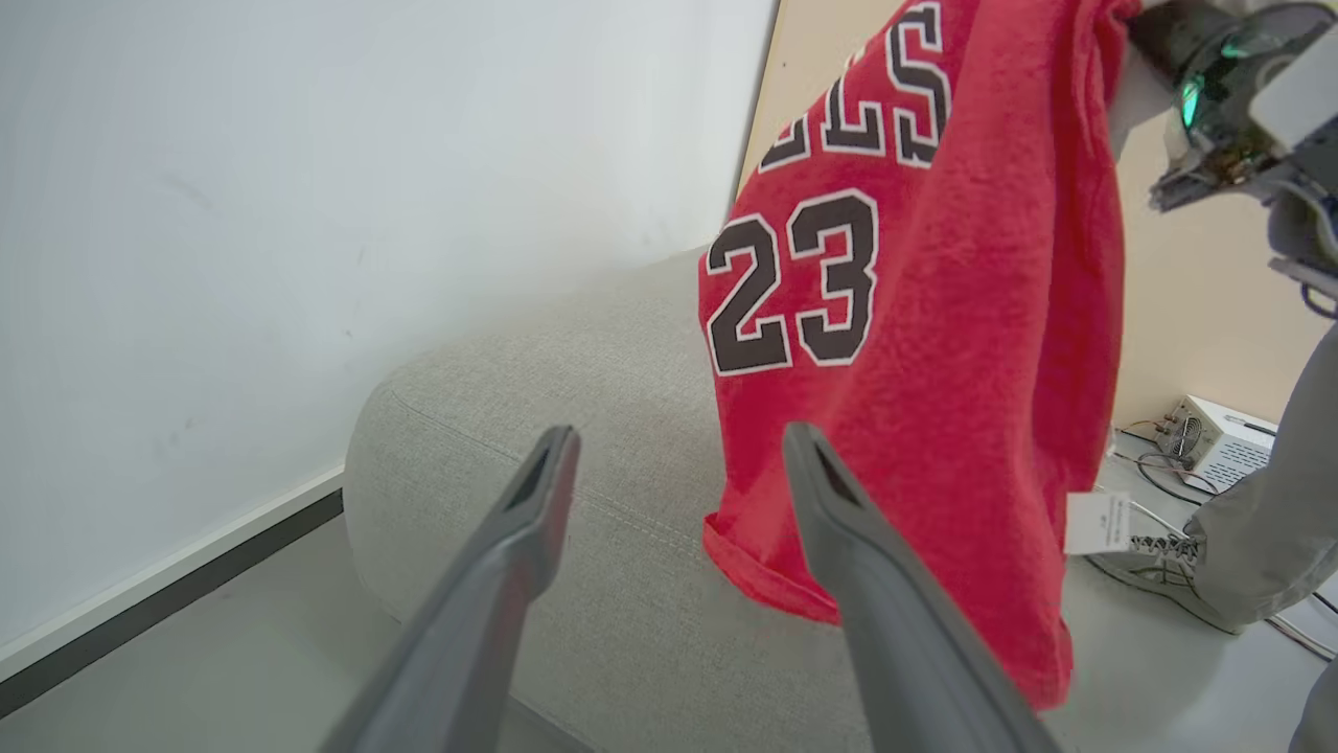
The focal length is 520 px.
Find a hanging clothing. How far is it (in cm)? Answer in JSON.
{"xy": [920, 366], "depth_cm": 17.1}
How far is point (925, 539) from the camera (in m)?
0.173
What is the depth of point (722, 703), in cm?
31.5
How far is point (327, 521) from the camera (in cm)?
65.9
